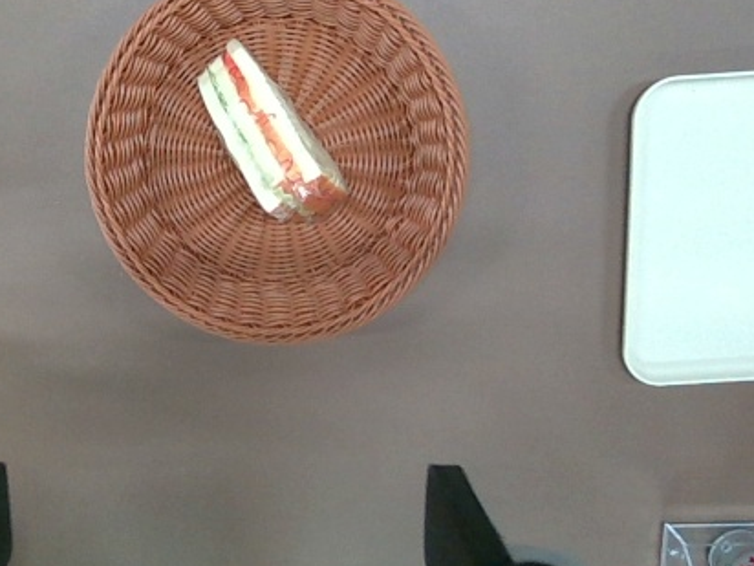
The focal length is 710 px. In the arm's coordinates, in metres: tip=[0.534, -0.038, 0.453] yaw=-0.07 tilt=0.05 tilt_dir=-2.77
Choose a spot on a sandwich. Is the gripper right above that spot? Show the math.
Sandwich: pixel (268, 132)
Spot straight below the gripper: (282, 210)
Offset right in the picture ≈ -0.006 m
Offset up in the picture ≈ 0.069 m
Picture right, in the arm's axes = (cos(yaw), sin(yaw)) = (cos(-0.07), sin(-0.07)) = (0.998, -0.070)
Picture up, in the arm's axes = (-sin(yaw), cos(yaw)) = (0.070, 0.998)
Move = offset right × picture right + offset up × picture up = -0.006 × (0.998, -0.070) + 0.069 × (0.070, 0.998) = (-0.001, 0.069) m
Target = tip + move = (0.534, -0.038) + (-0.001, 0.069) = (0.533, 0.031) m
Distance to move = √((-0.001)² + 0.069²) = 0.069 m
Lined up (within 0.02 m)? 0.069 ≥ 0.02, so no
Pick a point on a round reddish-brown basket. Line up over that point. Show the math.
Round reddish-brown basket: pixel (161, 239)
Spot straight below the gripper: (282, 210)
Offset right in the picture ≈ -0.100 m
Offset up in the picture ≈ -0.020 m
Picture right, in the arm's axes = (cos(yaw), sin(yaw)) = (cos(-0.07), sin(-0.07)) = (0.998, -0.070)
Picture up, in the arm's axes = (-sin(yaw), cos(yaw)) = (0.070, 0.998)
Move = offset right × picture right + offset up × picture up = -0.100 × (0.998, -0.070) + (-0.020) × (0.070, 0.998) = (-0.101, -0.013) m
Target = tip + move = (0.534, -0.038) + (-0.101, -0.013) = (0.433, -0.051) m
Distance to move = √((-0.101)² + (-0.013)²) = 0.102 m
Lined up before moving (within 0.02 m)? 0.102 ≥ 0.02, so no
